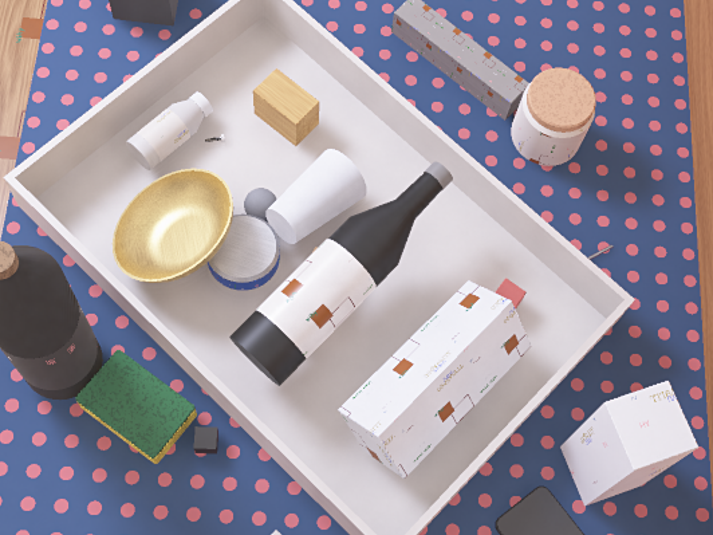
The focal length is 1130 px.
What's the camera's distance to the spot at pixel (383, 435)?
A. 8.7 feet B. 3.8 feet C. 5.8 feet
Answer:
B
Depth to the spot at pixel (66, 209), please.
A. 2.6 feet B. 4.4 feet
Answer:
B
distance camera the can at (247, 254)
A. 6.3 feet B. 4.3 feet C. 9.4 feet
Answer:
B
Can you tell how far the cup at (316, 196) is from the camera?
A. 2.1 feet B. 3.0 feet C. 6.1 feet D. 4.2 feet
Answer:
D
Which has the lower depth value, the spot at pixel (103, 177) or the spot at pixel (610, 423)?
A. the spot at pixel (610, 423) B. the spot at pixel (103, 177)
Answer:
A
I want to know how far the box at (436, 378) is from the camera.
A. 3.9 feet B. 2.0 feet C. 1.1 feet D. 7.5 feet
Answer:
A
